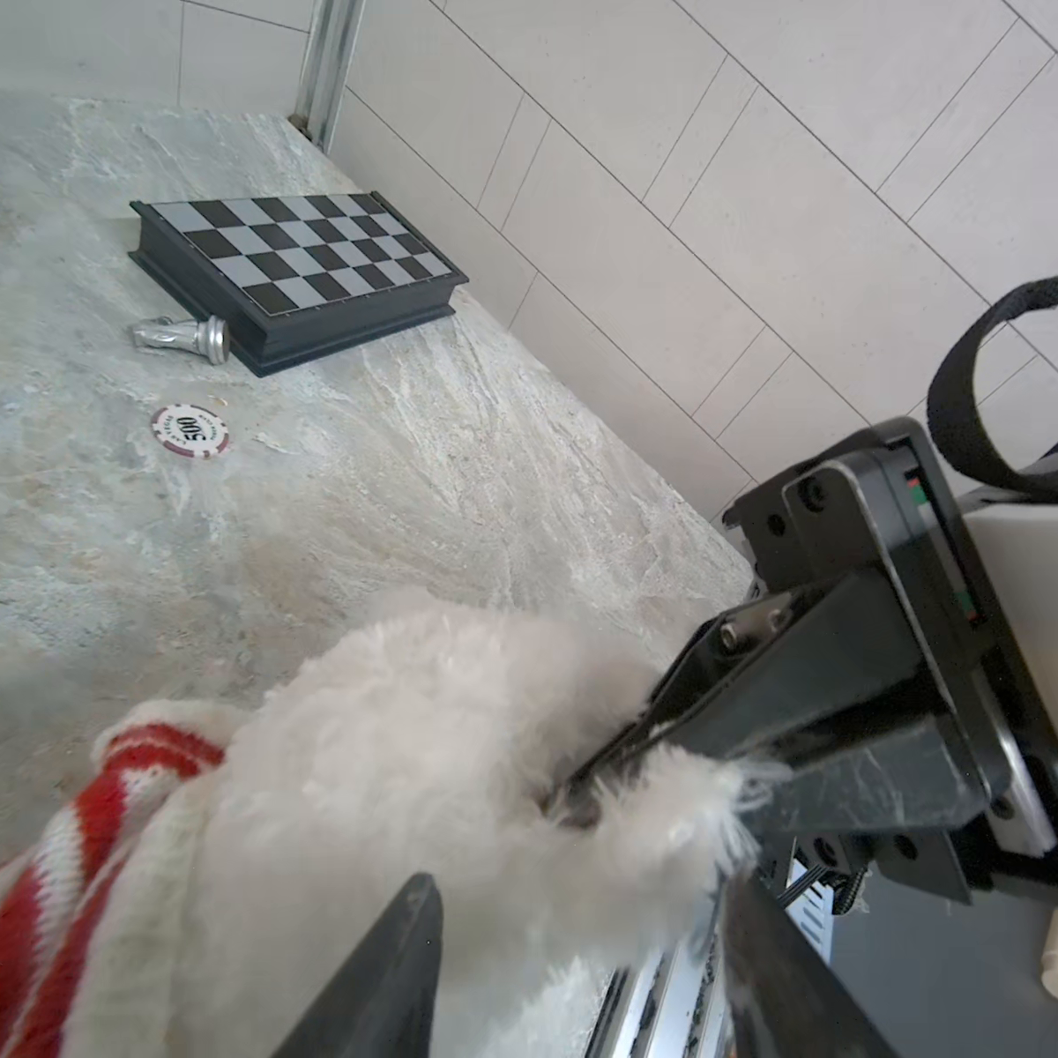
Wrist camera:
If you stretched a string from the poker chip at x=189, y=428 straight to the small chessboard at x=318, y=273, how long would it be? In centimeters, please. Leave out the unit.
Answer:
17.2
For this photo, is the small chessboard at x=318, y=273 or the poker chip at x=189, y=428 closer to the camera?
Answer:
poker chip
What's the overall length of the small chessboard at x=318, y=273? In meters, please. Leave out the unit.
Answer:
0.244
